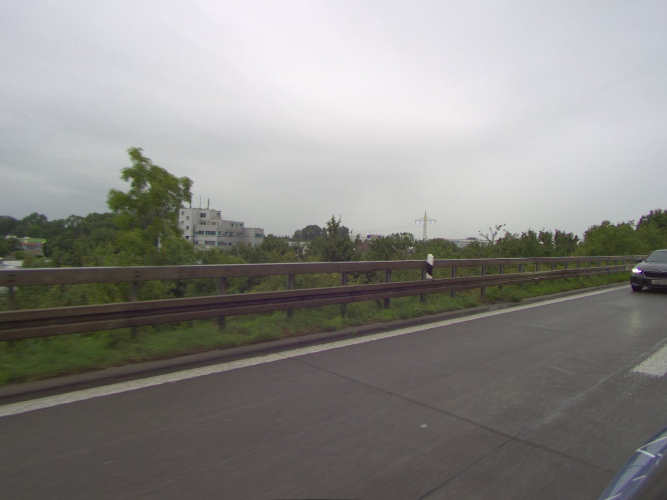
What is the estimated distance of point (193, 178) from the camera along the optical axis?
10448 mm

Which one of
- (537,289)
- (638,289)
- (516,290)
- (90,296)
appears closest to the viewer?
(90,296)

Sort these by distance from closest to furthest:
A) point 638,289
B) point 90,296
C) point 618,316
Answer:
point 90,296 → point 618,316 → point 638,289

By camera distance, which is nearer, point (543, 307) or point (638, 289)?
point (543, 307)

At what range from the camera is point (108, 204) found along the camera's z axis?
9.11m

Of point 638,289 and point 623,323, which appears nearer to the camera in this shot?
point 623,323

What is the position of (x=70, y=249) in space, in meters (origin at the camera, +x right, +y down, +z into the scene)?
(-13.68, 0.00, 20.97)

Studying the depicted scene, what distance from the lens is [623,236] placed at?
38.9 metres

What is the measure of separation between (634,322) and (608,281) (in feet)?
32.8

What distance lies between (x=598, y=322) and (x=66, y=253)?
23.1 m

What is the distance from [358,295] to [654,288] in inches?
536

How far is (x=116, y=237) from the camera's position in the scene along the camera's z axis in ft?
27.6

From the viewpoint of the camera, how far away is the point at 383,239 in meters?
42.4

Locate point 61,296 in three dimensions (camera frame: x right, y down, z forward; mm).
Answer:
(-6761, 1118, 10036)

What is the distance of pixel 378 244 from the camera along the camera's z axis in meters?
41.7

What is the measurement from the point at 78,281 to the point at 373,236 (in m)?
38.8

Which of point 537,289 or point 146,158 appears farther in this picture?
point 537,289

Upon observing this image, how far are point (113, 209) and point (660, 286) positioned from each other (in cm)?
1714

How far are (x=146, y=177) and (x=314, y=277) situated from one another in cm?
517

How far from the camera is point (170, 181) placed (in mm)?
9939

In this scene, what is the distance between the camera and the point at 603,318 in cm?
884

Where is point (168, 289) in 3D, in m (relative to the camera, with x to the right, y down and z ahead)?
(-3.44, 0.79, 8.49)

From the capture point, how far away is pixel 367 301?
908cm
